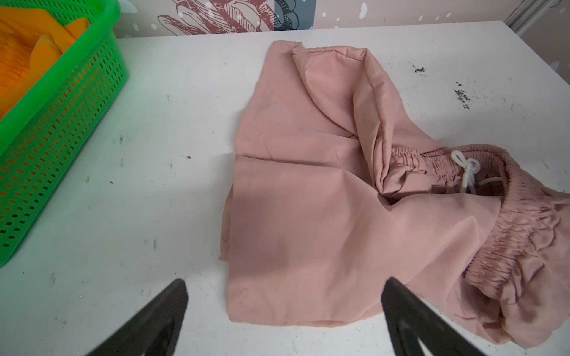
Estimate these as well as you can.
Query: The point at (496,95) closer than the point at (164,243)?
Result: Nope
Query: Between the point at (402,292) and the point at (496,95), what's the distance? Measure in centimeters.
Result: 52.3 cm
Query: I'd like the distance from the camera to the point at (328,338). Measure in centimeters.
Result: 20.7 cm
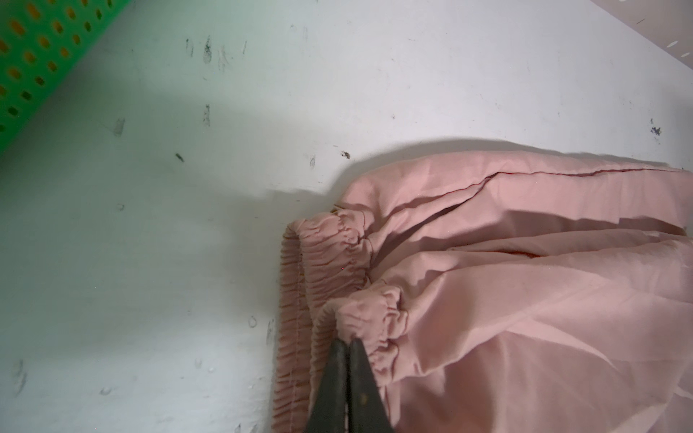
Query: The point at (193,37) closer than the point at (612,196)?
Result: Yep
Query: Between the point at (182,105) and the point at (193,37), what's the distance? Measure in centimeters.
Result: 4.0 cm
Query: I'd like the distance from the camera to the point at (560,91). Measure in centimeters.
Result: 26.4 cm
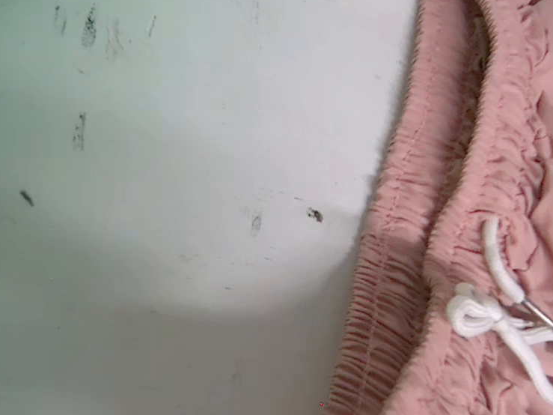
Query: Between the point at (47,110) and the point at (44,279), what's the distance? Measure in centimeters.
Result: 5.2 cm
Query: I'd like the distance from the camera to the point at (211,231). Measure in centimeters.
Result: 17.9 cm
